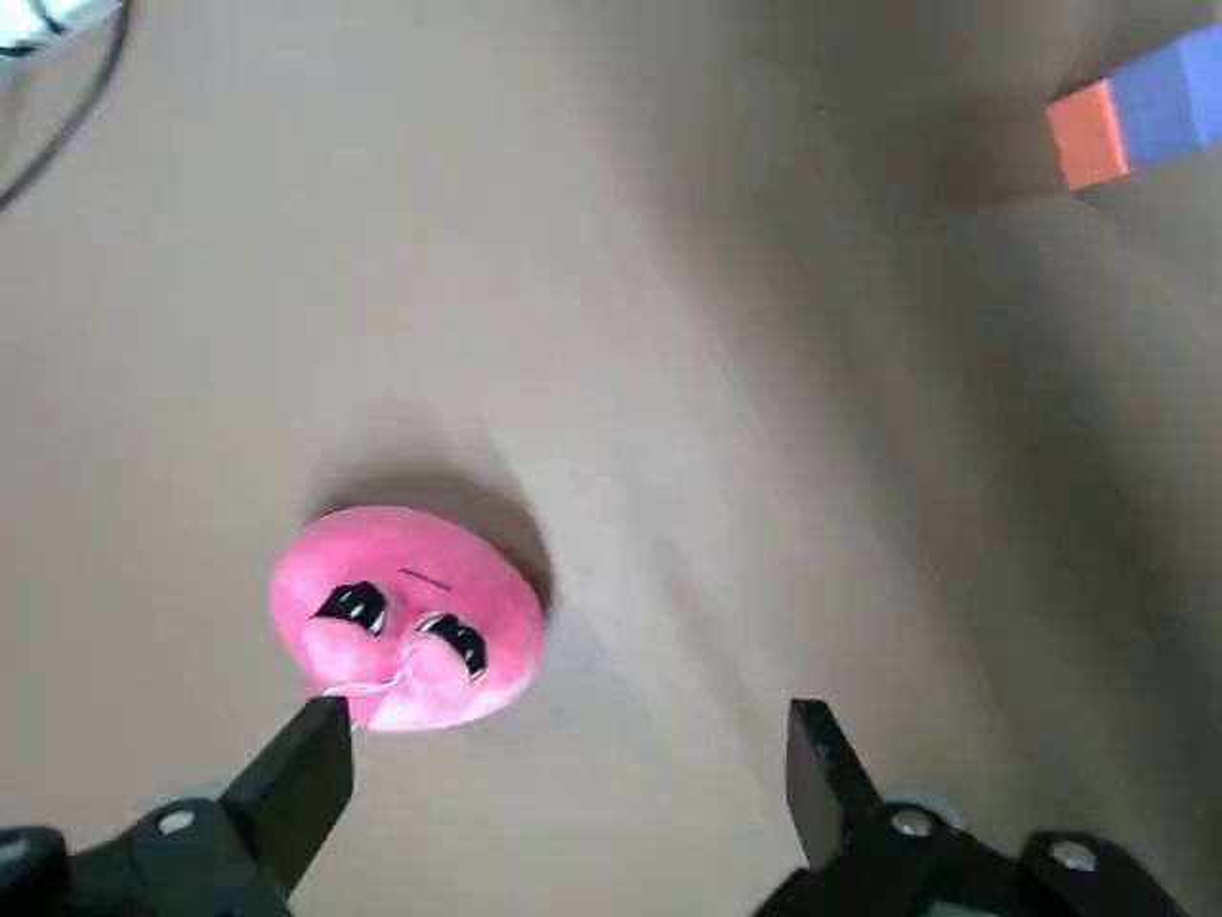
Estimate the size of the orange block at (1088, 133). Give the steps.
True size ≈ 6.0 cm
Edge pixels: (1077, 93), (1101, 181)
Apparent size = √((1101 − 1077)² + (181 − 93)²) = 91 px
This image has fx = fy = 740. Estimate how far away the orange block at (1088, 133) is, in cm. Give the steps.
Depth = focal length × true size / apparent size = 740 × 6.0 / 91 = 48.8 cm
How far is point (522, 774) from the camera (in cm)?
62.2
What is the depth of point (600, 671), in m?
0.606
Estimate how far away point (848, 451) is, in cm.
56.8
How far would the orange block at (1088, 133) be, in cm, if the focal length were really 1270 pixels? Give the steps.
Depth = focal length × true size / apparent size = 1270 × 6.0 / 91 = 83.7 cm
